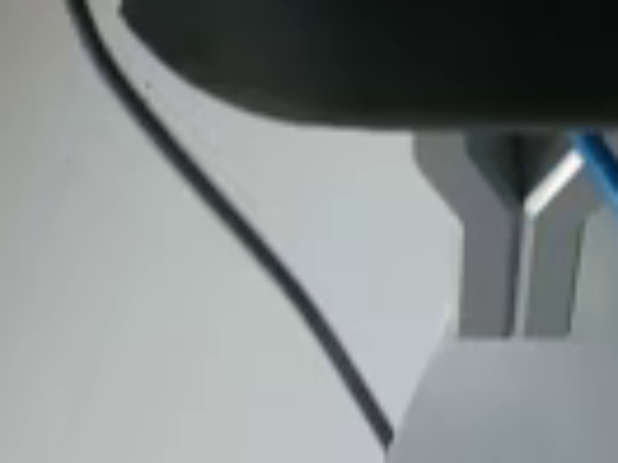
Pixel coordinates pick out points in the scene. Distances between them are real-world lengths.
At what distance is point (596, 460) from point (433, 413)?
0.035 metres

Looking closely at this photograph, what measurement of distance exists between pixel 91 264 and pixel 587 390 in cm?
116.0

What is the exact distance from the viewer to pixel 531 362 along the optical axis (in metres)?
0.262

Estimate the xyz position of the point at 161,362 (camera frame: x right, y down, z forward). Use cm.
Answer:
(-13.1, 11.7, 127.7)

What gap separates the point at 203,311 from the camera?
4.217ft

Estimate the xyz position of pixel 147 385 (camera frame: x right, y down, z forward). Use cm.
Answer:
(-14.2, 13.7, 127.0)

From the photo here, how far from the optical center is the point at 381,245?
1.241 m

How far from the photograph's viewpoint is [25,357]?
1361mm

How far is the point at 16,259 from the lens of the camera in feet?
4.731

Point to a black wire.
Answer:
(170, 151)

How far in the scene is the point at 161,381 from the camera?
4.154 ft

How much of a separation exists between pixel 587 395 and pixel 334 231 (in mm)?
1023

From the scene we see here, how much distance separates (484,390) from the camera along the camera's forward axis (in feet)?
0.865

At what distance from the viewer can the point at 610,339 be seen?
25.6cm
